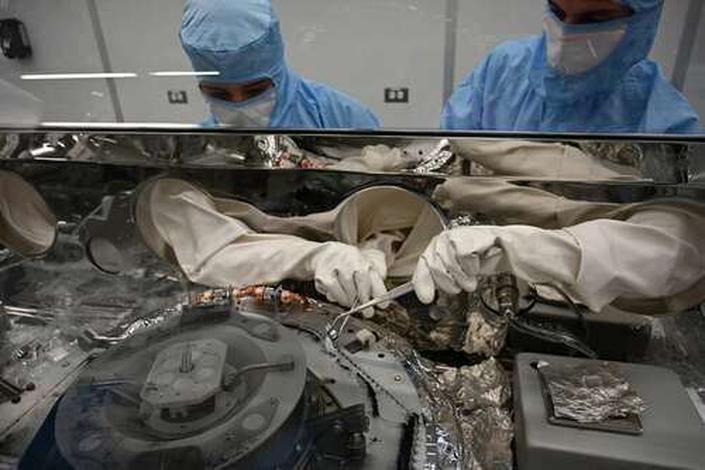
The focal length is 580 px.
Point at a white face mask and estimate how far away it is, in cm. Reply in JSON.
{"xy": [578, 47], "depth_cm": 122.4}
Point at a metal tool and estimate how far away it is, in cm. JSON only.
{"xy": [367, 305], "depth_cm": 99.1}
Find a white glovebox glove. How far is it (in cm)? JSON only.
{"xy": [255, 253], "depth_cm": 107.1}
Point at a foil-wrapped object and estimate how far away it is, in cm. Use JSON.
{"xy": [591, 393], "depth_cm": 86.0}
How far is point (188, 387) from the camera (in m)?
0.86
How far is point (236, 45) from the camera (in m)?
1.45
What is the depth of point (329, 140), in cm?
97.6
